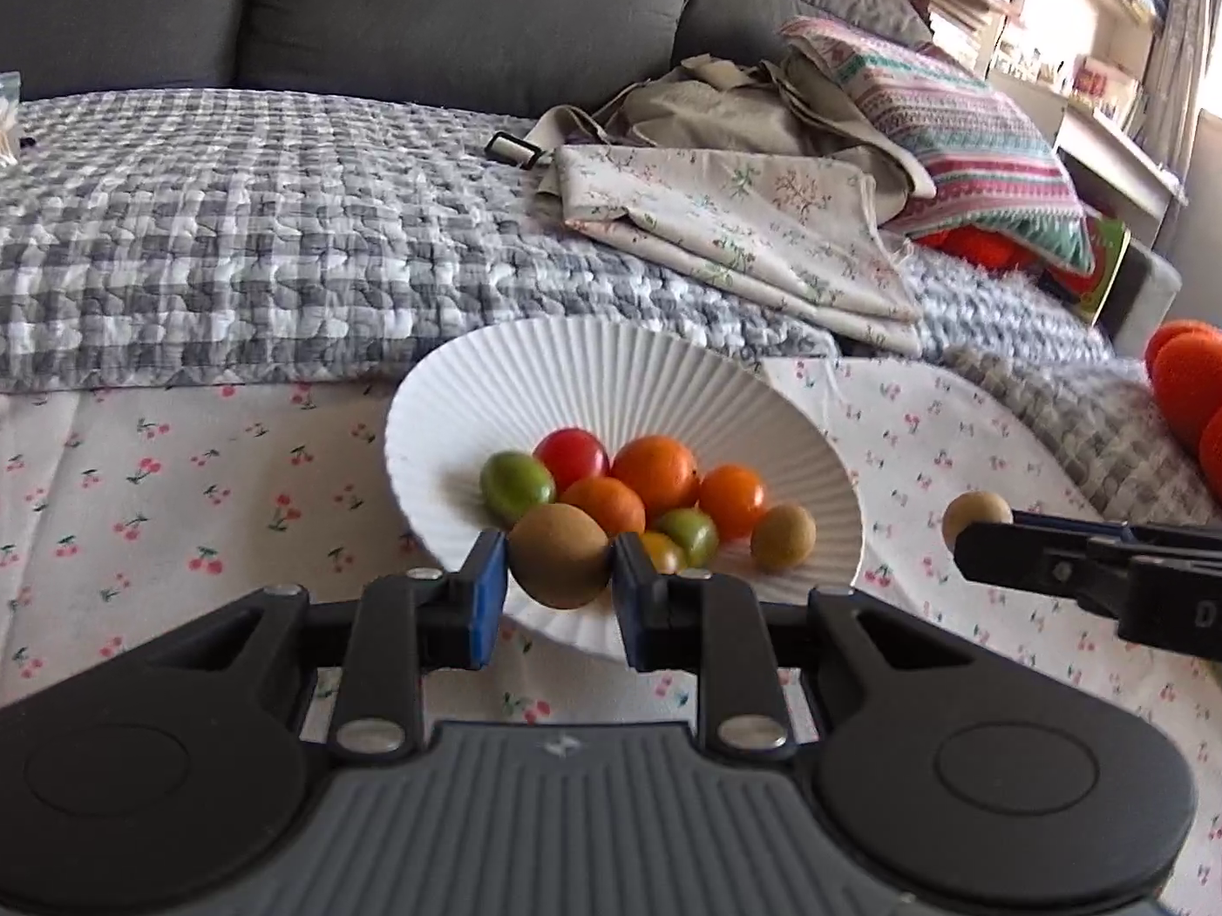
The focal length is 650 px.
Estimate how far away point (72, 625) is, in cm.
18.4
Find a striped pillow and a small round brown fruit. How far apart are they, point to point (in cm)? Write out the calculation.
Striped pillow: at (993, 166), depth ≈ 56.9 cm
Small round brown fruit: at (557, 547), depth ≈ 14.0 cm
Offset across the image ≈ 55.6 cm
Depth offset = 56.9 − 14.0 = 42.9 cm
Straight-line distance = √(offset across the image² + depth offset²) = √(55.6² + 42.9²) = 70.2 cm
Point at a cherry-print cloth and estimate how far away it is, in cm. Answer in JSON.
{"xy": [53, 532], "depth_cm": 21.2}
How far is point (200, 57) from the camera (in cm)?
63.8
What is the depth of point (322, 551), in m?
0.246
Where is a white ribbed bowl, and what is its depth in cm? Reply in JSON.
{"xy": [513, 383], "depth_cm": 32.4}
